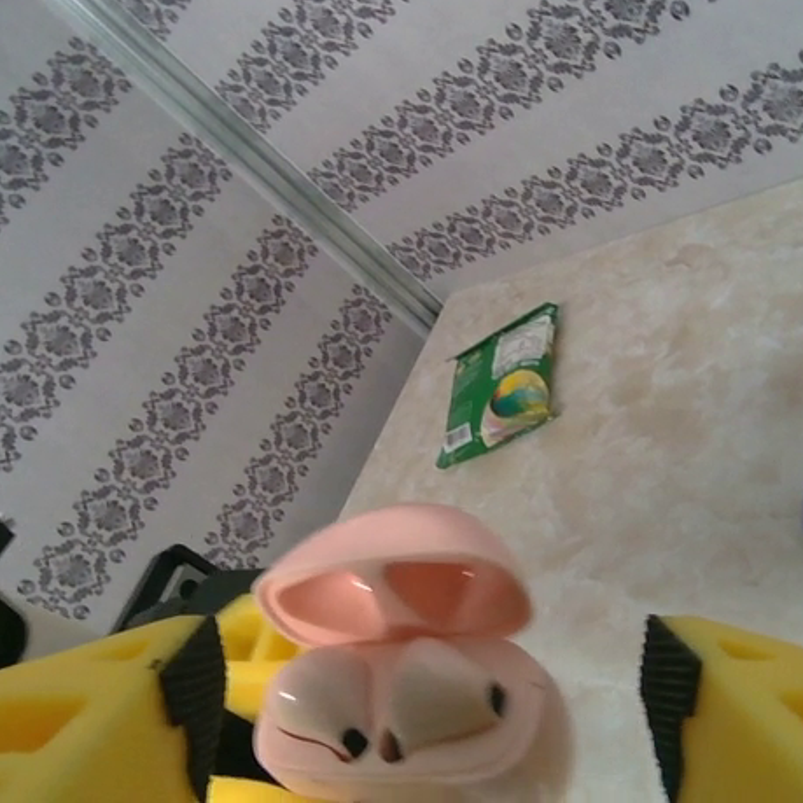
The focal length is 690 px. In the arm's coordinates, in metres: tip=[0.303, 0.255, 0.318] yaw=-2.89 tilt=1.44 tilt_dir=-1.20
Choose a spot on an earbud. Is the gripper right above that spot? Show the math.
Earbud: at (319, 705)
Where the gripper would land: (443, 655)
Error right in the picture ≈ -0.019 m
Error up in the picture ≈ -0.002 m
Picture right, in the arm's axes = (cos(yaw), sin(yaw)) = (cos(-2.89), sin(-2.89)) = (-0.969, -0.249)
Picture up, in the arm's axes = (-sin(yaw), cos(yaw)) = (0.249, -0.969)
Move = error right × picture right + error up × picture up = -0.019 × (-0.969, -0.249) + (-0.002) × (0.249, -0.969) = (0.018, 0.007) m
Goal = tip + move = (0.303, 0.255) + (0.018, 0.007) = (0.321, 0.262) m
Length of the move = √(0.018² + 0.007²) = 0.019 m
Lined up (within 0.02 m)? 0.019 < 0.02, so yes
